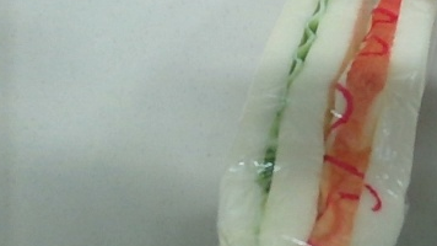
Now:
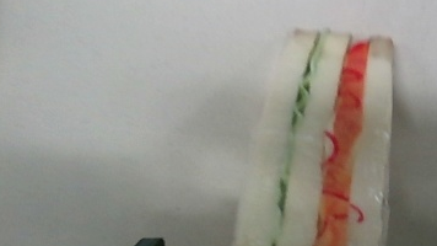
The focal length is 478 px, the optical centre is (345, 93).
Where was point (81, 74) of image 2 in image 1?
[97, 21]
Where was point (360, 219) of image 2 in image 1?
moved
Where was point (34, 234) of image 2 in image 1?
[68, 191]
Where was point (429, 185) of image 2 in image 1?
out of view
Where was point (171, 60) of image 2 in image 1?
out of view
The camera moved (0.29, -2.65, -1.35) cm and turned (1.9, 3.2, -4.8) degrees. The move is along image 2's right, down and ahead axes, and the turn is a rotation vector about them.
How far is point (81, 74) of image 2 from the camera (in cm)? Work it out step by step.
In image 1: (97, 21)
Lens distortion: small
Corrected for the turn = (97, 21) rotated by (-1.9, -3.2, 4.8) degrees = (70, 13)
Disparity in y = 13 - 74 = -61 px
Pixels from centre = 13 - 93 = -80 px
Depth = (focal length · move down - pixels from centre · move ahead) / disparity = (478 · (-2.65) - (-80) · (-1.35)) / (-61) = (-1266.7 - 108) / (-61) = -1374.7 / (-61) = 22.5 cm
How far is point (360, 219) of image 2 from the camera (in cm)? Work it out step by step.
In image 1: it moved, so can't triangulate
Depth by eye ≈ 16.4 cm
